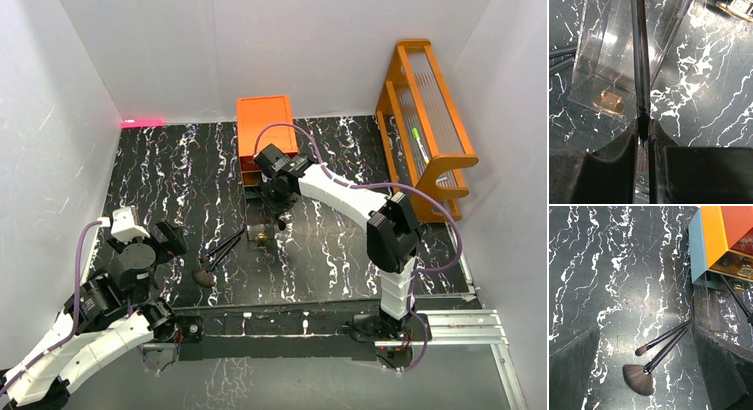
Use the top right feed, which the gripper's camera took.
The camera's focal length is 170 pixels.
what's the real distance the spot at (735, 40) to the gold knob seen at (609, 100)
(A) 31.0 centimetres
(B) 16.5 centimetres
(B)

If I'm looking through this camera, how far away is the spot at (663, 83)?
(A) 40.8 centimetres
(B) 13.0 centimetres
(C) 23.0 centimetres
(C)

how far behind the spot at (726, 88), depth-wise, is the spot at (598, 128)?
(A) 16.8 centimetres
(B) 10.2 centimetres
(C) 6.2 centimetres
(C)

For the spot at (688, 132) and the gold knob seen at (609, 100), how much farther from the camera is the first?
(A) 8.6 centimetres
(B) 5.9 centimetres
(B)

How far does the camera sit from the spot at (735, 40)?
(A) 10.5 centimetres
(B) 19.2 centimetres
(B)

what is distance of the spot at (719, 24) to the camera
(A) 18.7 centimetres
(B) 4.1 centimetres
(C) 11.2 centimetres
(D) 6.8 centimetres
(A)

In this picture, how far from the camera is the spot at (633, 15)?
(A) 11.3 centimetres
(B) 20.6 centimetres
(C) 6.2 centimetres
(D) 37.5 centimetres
(A)

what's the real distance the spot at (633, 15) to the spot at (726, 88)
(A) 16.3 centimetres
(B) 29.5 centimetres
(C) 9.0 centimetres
(A)

